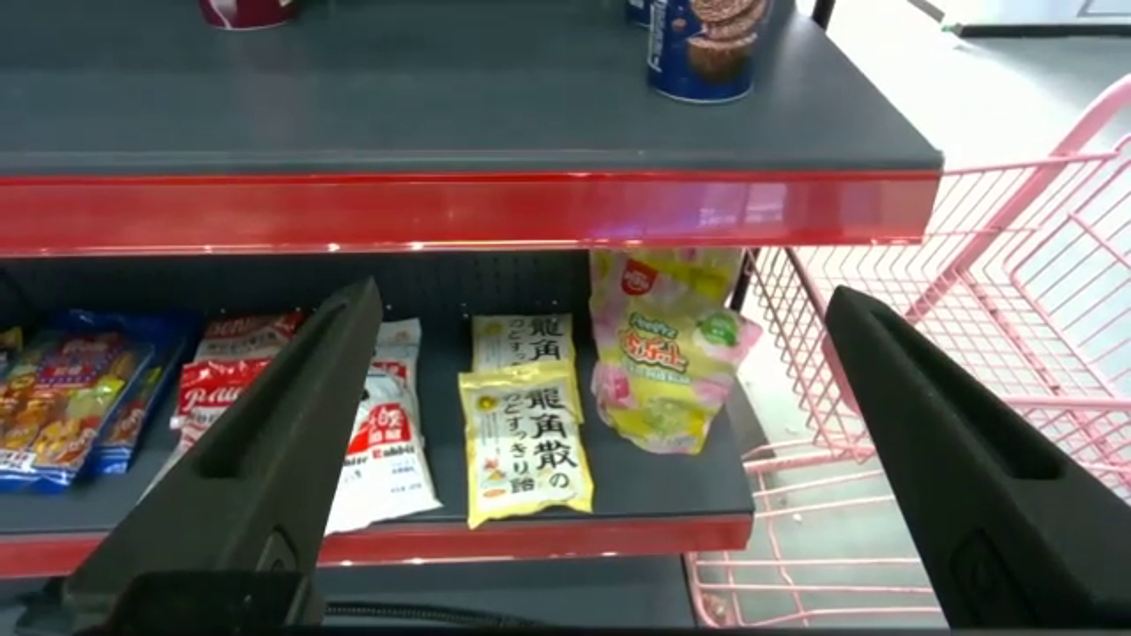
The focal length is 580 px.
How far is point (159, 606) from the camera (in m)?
0.062
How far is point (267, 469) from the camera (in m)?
0.080
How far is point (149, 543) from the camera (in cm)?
6.8
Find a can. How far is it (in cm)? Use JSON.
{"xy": [704, 29], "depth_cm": 31.4}
